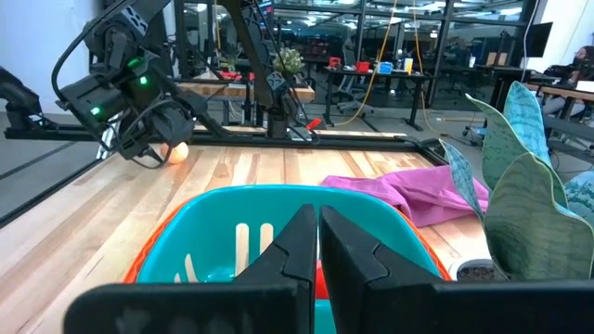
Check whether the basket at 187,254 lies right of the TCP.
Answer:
No.
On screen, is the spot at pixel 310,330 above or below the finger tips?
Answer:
Below.
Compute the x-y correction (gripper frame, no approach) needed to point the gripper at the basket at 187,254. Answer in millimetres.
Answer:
Left: 114 mm, down: 124 mm.
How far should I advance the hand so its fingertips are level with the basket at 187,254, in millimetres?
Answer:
About 145 mm.
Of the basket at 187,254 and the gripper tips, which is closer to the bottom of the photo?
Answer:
The basket at 187,254.
